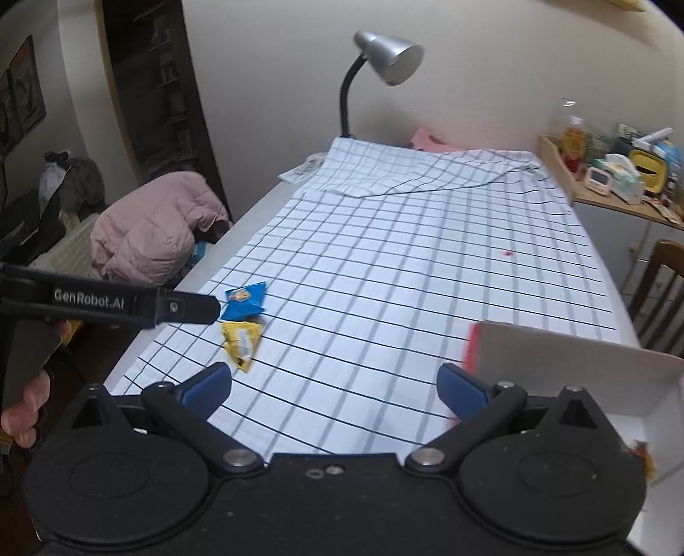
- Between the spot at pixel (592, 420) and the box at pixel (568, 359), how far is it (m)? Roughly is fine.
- Approximately 0.25 metres.
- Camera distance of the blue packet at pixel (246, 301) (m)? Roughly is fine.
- About 0.44 metres from the camera.
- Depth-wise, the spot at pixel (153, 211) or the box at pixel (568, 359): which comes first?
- It looks like the box at pixel (568, 359) is nearer.
